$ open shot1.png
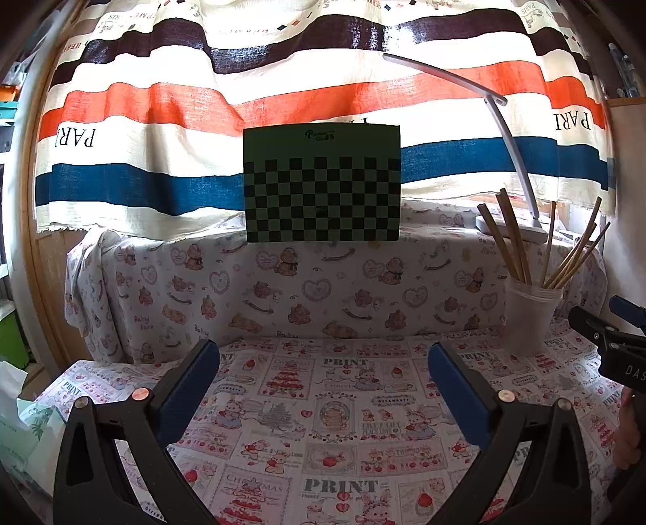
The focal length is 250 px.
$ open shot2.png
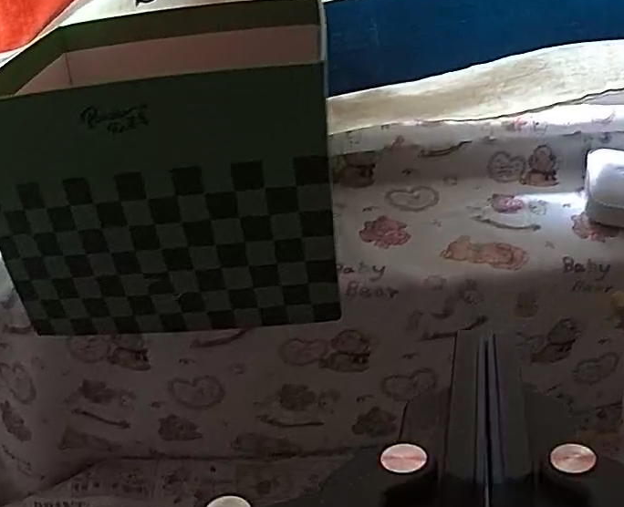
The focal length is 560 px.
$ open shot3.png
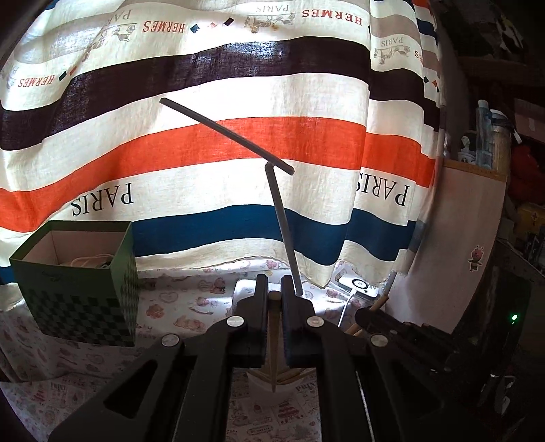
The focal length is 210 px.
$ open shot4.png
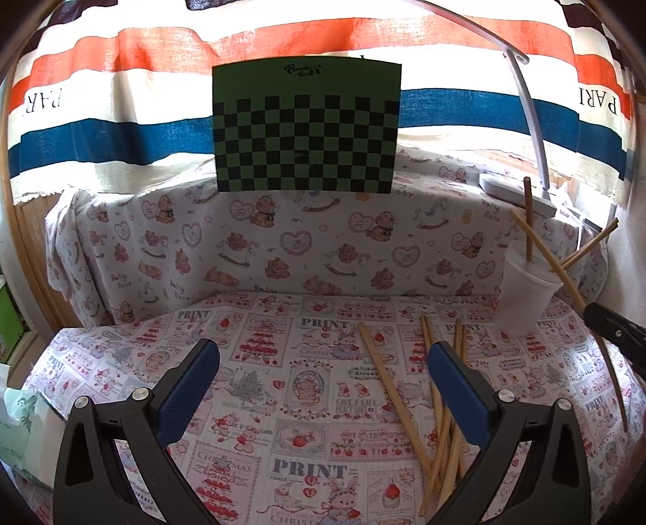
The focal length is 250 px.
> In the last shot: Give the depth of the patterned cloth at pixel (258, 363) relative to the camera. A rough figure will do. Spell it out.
twenty-two centimetres
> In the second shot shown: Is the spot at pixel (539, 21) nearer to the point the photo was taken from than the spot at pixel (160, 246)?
nope
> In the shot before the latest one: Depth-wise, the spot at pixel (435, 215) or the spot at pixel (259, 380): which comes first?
the spot at pixel (259, 380)
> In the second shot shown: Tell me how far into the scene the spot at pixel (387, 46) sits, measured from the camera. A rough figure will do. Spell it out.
thirty-five centimetres
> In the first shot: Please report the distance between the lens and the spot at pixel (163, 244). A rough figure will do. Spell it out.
thirty centimetres
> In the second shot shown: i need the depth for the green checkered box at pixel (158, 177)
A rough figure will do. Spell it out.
twenty-three centimetres
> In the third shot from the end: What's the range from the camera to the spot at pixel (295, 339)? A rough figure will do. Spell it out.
thirty-two centimetres
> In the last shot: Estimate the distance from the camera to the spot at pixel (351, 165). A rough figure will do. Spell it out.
twenty-one centimetres
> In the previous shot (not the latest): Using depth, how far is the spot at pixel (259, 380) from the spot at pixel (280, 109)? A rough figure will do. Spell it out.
forty centimetres
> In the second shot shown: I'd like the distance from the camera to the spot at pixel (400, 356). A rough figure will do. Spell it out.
thirty-three centimetres
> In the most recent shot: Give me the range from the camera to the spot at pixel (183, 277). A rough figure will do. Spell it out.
thirty centimetres
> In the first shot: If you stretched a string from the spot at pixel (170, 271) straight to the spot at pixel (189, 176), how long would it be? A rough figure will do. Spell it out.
fourteen centimetres
